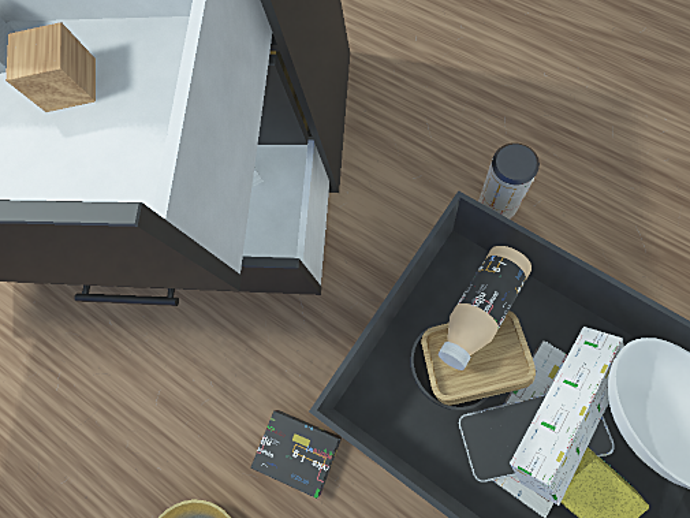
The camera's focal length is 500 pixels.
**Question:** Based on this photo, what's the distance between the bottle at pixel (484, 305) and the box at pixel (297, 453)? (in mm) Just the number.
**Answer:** 294

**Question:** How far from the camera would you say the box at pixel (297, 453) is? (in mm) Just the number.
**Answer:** 610

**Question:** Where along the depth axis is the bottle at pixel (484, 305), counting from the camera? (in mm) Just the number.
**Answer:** 508

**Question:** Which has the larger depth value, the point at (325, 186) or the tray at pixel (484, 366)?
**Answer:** point at (325, 186)

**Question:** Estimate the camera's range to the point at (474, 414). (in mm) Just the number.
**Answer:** 578

